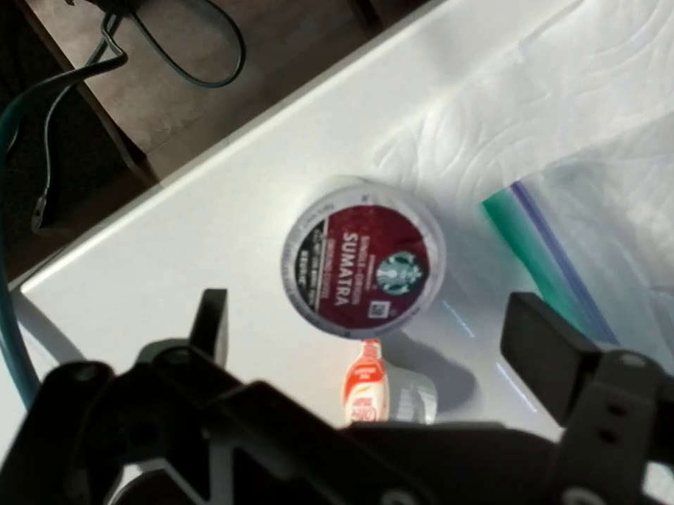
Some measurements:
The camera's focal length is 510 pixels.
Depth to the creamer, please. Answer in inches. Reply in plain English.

The camera is separated from the creamer by 8.0 inches.

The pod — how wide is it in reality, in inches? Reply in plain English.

Side to side, the width of the pod is about 2.0 inches.

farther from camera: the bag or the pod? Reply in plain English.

Measured from the camera, the farther of the bag and the pod is the bag.

